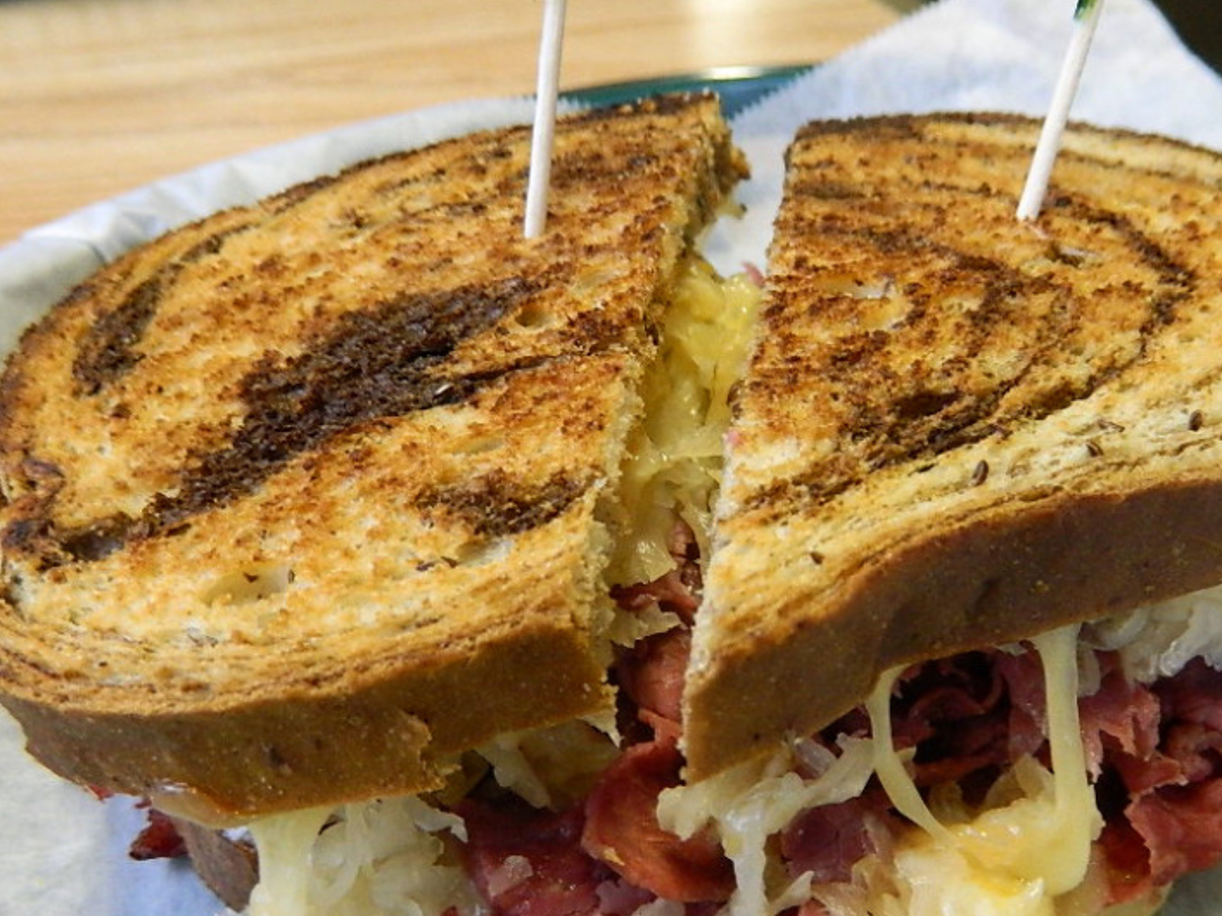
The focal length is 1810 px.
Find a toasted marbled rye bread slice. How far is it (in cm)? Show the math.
Position in the image: (332, 470)
Edges: (28, 740), (719, 125)
Size in pixels = √((719 − 28)² + (740 − 125)²) = 925 px
Actual size ≈ 8.6 cm
Depth = focal length × actual size ÷ size in pixels = 1810 × 8.6 ÷ 925 = 16.8 cm
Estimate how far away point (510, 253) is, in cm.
19.6
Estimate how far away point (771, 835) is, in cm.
16.2
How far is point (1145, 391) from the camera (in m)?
0.17
